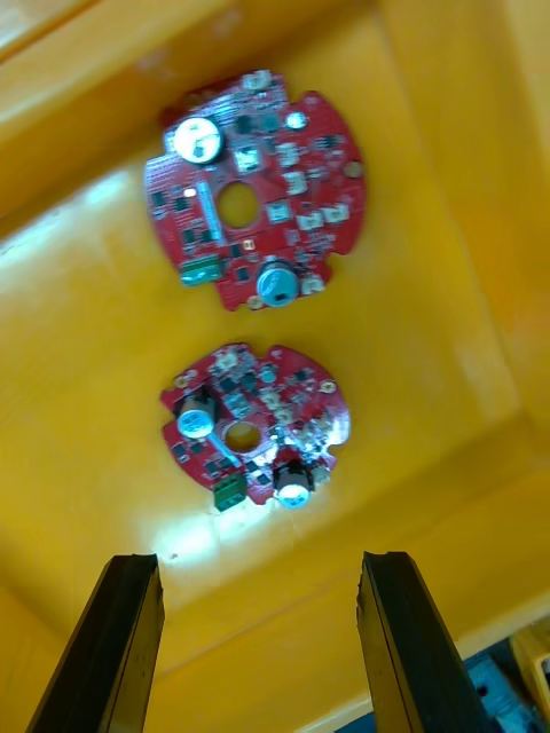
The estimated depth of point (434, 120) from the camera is 19 cm.
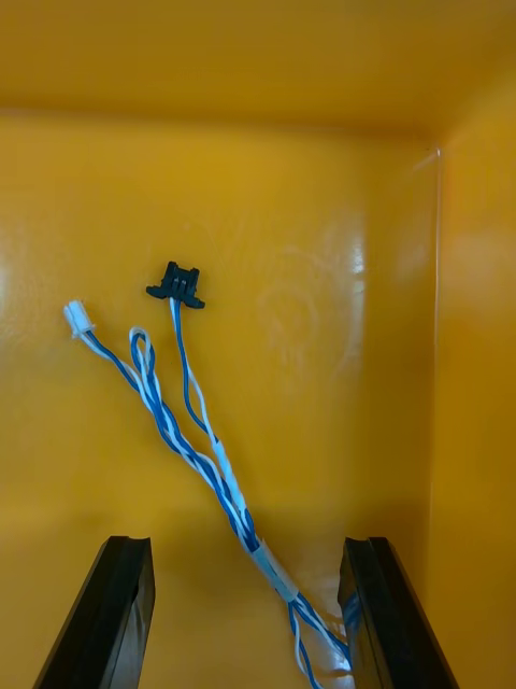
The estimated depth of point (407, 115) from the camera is 12 cm.
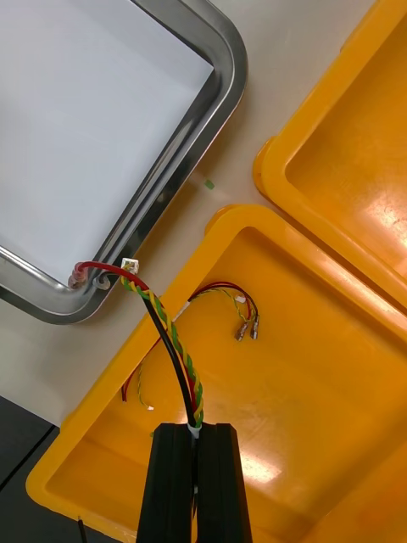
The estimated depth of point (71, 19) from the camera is 23 cm.
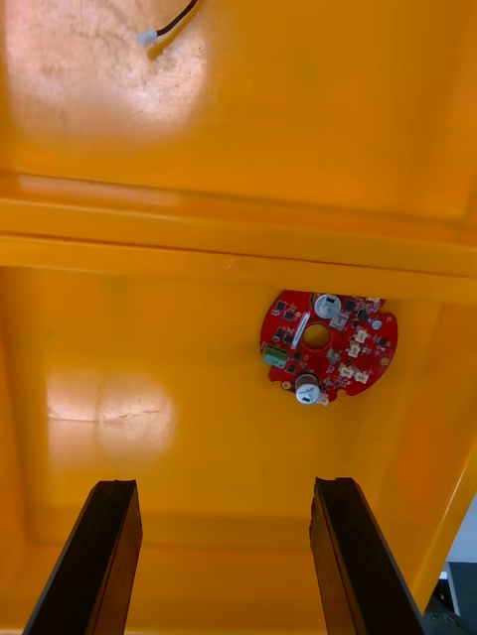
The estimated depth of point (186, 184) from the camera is 23 cm.
